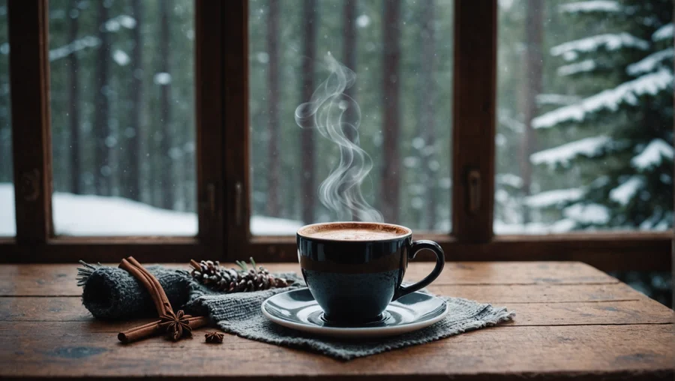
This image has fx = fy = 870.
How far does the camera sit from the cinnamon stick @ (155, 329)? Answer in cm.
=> Looks like 69.9 cm.
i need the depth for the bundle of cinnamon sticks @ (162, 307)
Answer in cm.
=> That's 72.7 cm.
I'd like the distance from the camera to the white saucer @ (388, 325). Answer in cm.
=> The depth is 68.5 cm.
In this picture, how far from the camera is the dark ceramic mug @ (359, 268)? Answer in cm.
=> I'd estimate 68.0 cm.
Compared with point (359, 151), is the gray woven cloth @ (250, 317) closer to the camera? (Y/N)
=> Y
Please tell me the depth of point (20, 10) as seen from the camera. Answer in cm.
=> Close to 96.3 cm.
